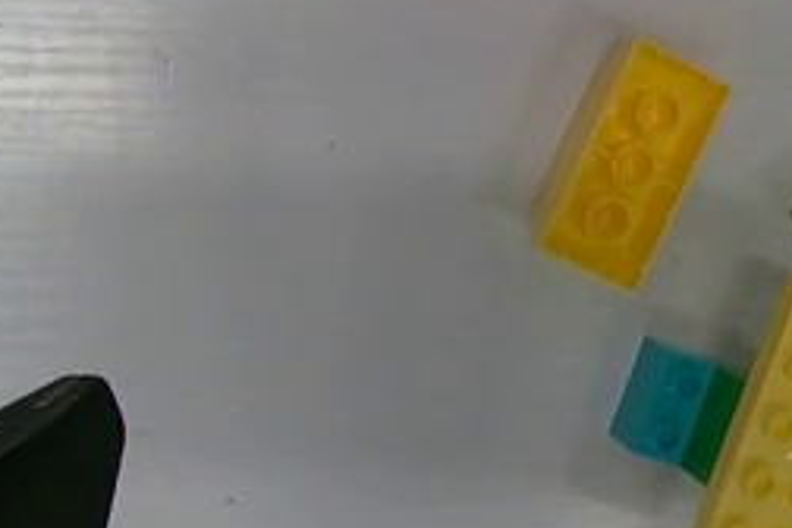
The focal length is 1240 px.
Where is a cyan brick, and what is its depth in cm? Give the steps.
Position in the image: (667, 400)
Endpoints: (641, 455), (682, 353)
Size in pixels = √((682 − 641)² + (455 − 353)²) = 110 px
Real size ≈ 3.1 cm
Depth = focal length × real size / size in pixels = 1240 × 3.1 / 110 = 34.9 cm
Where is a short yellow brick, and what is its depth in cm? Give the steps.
Position in the image: (630, 158)
Endpoints: (579, 266), (674, 54)
Size in pixels = √((674 − 579)² + (266 − 54)²) = 232 px
Real size ≈ 6.3 cm
Depth = focal length × real size / size in pixels = 1240 × 6.3 / 232 = 33.7 cm
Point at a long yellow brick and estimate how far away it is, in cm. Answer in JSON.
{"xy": [790, 451], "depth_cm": 33.0}
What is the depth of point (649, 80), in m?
0.334
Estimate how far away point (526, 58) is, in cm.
34.6
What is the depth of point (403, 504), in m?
0.357
